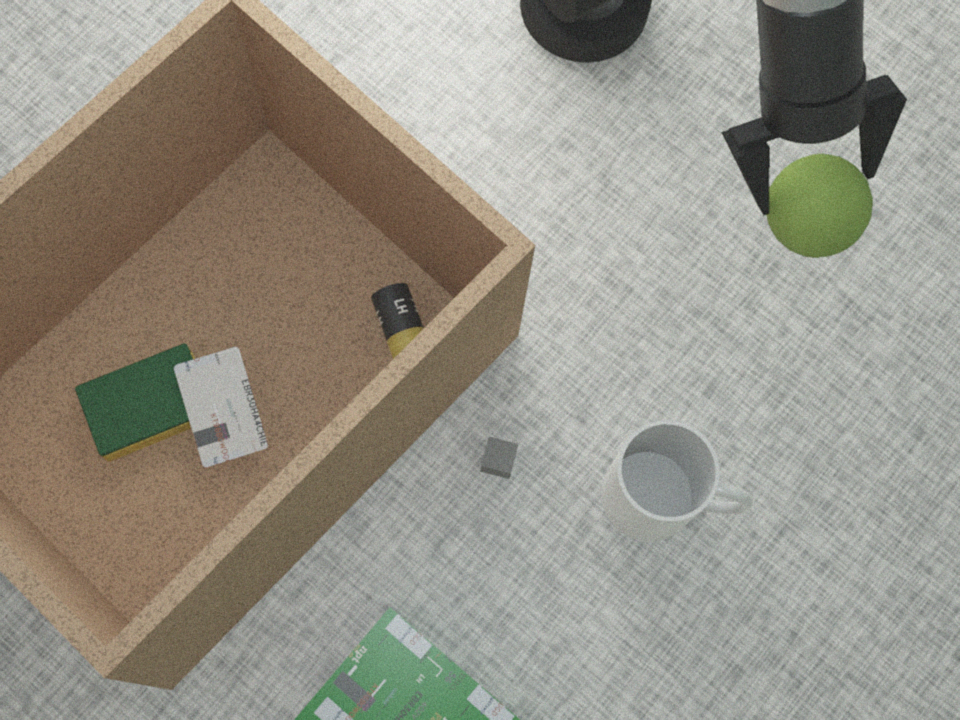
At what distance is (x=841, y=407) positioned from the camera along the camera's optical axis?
3.725 feet

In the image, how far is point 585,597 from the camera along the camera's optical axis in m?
1.087

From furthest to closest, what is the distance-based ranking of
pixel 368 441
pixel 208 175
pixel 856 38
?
pixel 208 175 > pixel 368 441 > pixel 856 38

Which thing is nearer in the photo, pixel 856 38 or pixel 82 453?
pixel 856 38

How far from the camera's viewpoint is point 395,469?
1111 mm

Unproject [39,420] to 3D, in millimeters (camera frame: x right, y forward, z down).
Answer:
(-362, 1111, 50)

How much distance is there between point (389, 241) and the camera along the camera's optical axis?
1.161m

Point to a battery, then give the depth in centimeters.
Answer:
(397, 316), 110.9 centimeters

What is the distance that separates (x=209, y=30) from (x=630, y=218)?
0.397 m

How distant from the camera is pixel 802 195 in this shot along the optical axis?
0.985 m

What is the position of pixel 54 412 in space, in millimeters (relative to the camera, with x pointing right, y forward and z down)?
(-350, 1113, 43)

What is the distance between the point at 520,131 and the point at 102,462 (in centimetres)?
45.6

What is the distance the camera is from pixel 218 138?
3.678 feet

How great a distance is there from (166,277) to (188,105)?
170 millimetres

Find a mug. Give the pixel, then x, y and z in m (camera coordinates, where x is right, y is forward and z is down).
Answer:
(666,482), at (0.153, 1.110, 0.101)

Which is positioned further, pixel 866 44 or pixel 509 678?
pixel 866 44

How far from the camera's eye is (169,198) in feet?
3.706

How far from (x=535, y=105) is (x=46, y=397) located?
489mm

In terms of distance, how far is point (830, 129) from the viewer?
92.2 cm
